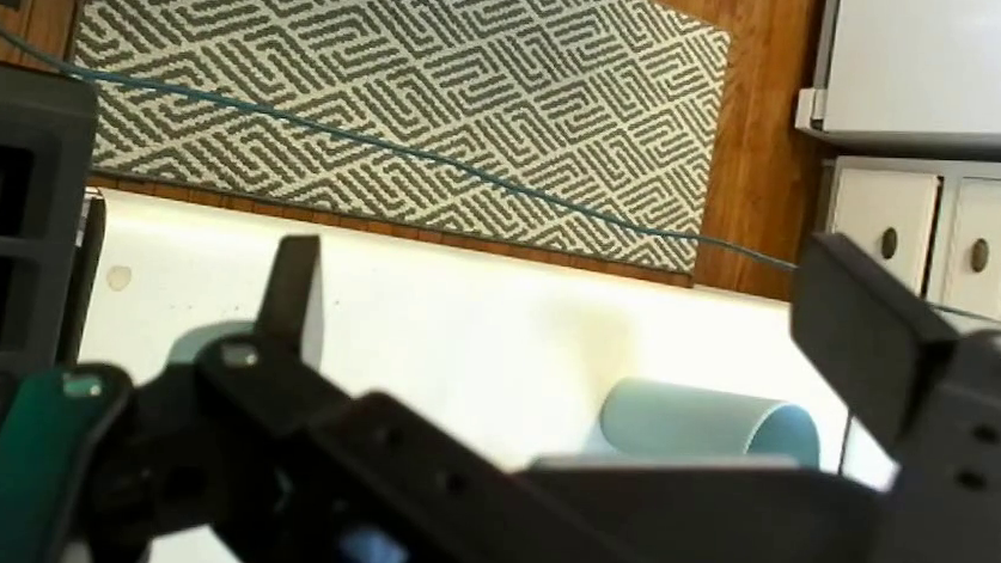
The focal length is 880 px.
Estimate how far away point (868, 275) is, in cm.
13.8
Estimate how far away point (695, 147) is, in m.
2.293
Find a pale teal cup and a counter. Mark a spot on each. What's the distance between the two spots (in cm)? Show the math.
Pale teal cup: pixel (688, 421), depth: about 56.7 cm
Counter: pixel (462, 350), depth: about 56.3 cm
Difference across the image: about 15.3 cm
Depth difference = 56.7 - 56.3 = 0.4 cm
Straight-line distance = sqrt(difference across the image^2 + depth difference^2) = sqrt(15.3^2 + 0.4^2) = 15.3 cm
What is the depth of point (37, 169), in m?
0.408
